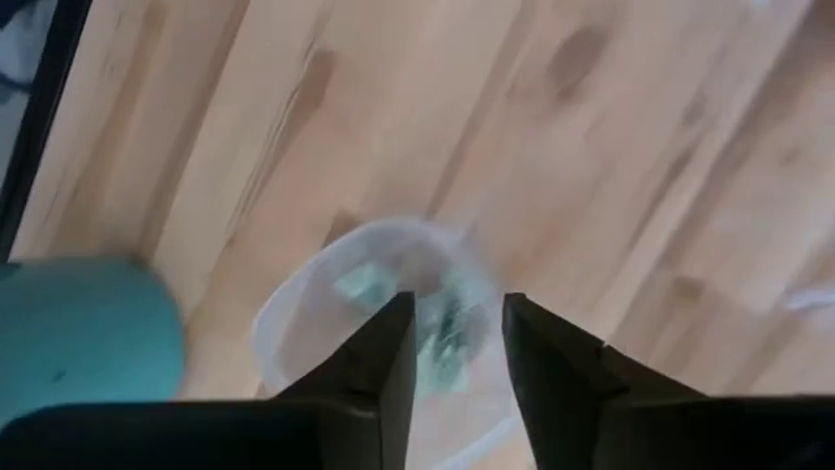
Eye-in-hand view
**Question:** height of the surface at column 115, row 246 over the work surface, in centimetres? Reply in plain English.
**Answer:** Relative to the work surface, the height of the surface at column 115, row 246 is 0.0 centimeters.

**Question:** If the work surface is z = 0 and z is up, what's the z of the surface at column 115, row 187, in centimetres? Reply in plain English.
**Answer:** The surface at column 115, row 187 is 0.0 centimeters above the work surface.

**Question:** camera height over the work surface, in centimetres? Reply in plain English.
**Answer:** The lens's height over the work surface is 18.6 centimeters.

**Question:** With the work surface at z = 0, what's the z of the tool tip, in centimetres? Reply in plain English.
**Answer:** The tool tip's height over the work surface is 7.9 centimeters.

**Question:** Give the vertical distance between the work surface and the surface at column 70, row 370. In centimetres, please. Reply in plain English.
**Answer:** Measured up from the work surface, the surface at column 70, row 370 is at 6.1 centimeters.

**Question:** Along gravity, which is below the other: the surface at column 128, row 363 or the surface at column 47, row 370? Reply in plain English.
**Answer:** Of the surface at column 128, row 363 and the surface at column 47, row 370, the surface at column 128, row 363 is lower.

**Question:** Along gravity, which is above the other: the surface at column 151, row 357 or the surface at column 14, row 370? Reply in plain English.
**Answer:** Of the surface at column 151, row 357 and the surface at column 14, row 370, the surface at column 14, row 370 is higher.

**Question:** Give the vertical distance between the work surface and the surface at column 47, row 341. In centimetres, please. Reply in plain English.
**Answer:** The surface at column 47, row 341 is 6.6 centimeters above the work surface.

